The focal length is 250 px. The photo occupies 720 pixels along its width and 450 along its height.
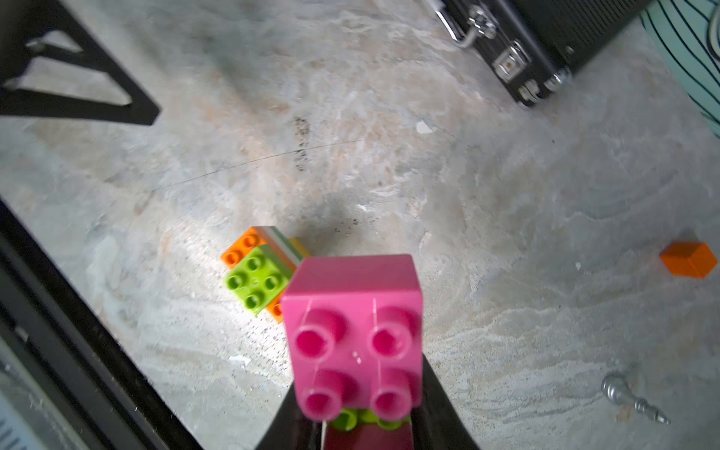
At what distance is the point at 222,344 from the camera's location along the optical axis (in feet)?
0.898

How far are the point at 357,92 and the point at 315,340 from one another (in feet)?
0.933

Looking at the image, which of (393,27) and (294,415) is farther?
(393,27)

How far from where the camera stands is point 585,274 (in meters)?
0.317

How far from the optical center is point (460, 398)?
299 millimetres

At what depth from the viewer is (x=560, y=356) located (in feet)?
1.025

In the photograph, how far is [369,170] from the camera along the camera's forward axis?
0.959 feet

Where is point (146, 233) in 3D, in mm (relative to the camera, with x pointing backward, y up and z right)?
(-266, -12, -232)

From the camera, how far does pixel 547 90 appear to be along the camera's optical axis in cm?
26.5

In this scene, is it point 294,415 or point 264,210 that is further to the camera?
point 264,210

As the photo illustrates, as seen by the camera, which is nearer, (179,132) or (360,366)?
(360,366)

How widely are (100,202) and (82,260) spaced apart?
0.059m

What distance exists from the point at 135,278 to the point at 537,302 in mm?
456

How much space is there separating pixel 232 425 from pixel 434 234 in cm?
29.7

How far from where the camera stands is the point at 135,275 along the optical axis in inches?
10.43

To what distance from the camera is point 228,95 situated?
0.907ft

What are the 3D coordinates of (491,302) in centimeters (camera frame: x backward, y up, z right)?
(-30.5, -9.1, 15.0)
